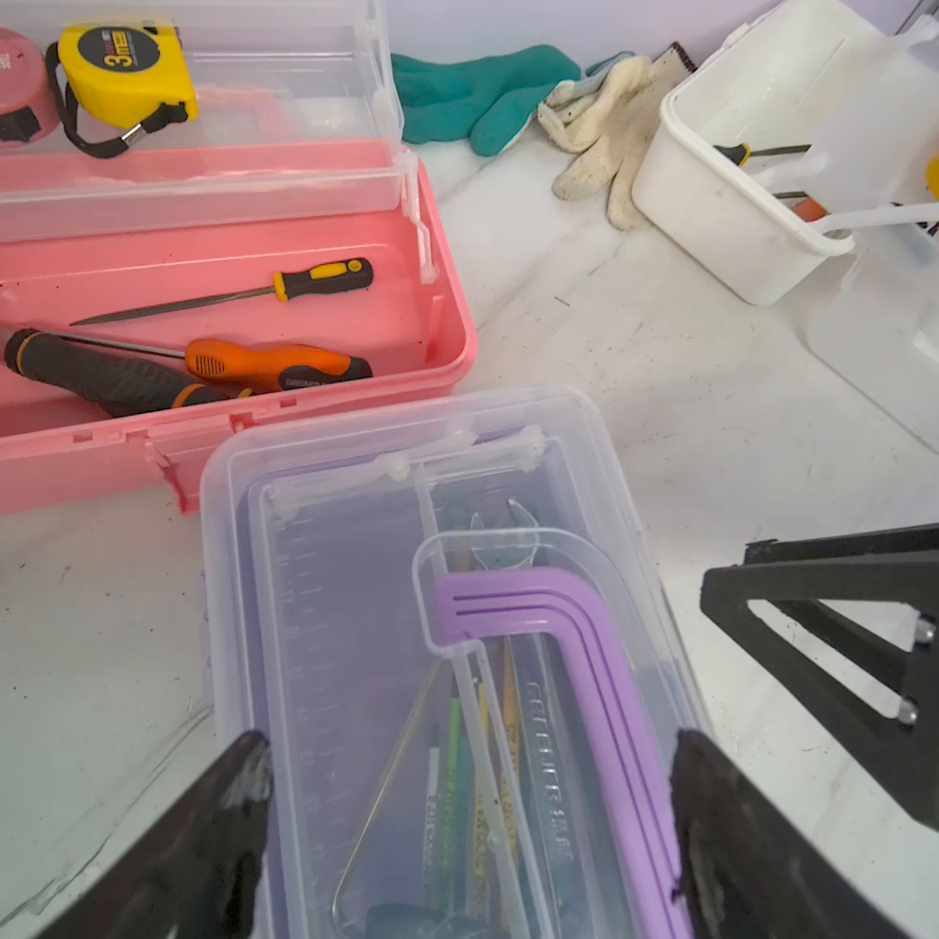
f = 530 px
Q1. At what distance from the camera does the purple handle at pixel (x=488, y=604) appear?
A. 0.16 m
B. 0.33 m
A1. A. 0.16 m

Q2. Where does the pink toolbox at pixel (x=40, y=236) sit laterally compared with the fingertips?
A. left by 0.21 m
B. right by 0.21 m
A2. A. left by 0.21 m

Q3. Hey, is the hand aimed at the purple handle at pixel (x=488, y=604) to within about 0.01 m?
A. No
B. Yes
A3. A. No

Q4. how far forward along the tool axis is the pink toolbox at pixel (x=40, y=236) relative to the finger tips
A. 0.04 m
B. 0.10 m
C. 0.21 m
A4. C. 0.21 m

